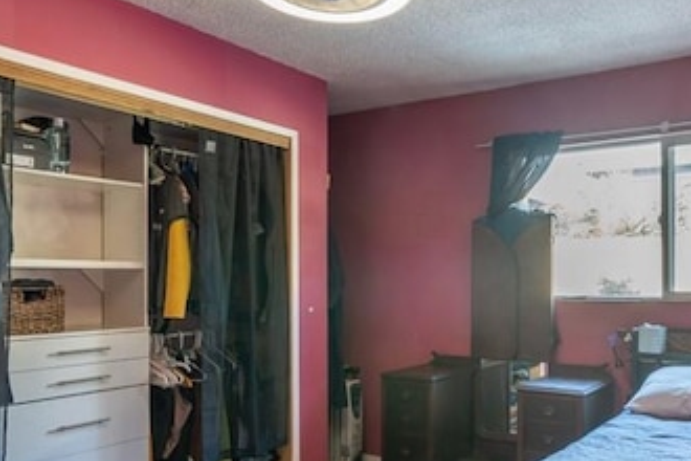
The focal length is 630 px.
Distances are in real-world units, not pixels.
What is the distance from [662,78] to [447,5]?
140 cm

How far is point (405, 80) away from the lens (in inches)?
153

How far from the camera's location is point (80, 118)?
360 centimetres

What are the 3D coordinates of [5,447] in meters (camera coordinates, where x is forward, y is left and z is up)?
(2.77, 1.31, -0.87)

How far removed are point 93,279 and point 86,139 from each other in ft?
2.41

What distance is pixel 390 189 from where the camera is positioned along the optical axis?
4397mm

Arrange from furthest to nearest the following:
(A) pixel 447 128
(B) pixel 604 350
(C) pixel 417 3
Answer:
(A) pixel 447 128 → (B) pixel 604 350 → (C) pixel 417 3

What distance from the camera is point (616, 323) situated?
3.33 meters

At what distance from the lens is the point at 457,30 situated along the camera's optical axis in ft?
9.91

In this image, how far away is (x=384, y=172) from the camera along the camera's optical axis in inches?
175

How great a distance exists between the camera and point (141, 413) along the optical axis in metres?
3.32

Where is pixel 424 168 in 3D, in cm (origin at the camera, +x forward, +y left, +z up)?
(423, -55, 41)

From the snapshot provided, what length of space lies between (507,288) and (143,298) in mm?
1996

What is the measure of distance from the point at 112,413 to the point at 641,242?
2.88 meters

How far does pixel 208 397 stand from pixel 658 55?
2942 mm

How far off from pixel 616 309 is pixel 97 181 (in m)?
2.78

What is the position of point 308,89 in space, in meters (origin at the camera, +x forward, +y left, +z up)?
(3.85, 0.18, 0.83)

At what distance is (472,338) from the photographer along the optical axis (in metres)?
3.87

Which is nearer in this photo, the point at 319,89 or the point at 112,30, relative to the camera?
the point at 112,30

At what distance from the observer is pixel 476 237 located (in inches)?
154

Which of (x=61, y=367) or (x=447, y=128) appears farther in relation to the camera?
(x=447, y=128)

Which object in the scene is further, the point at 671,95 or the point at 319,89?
the point at 319,89

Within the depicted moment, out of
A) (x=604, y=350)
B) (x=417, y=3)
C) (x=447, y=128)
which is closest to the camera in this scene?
(x=417, y=3)
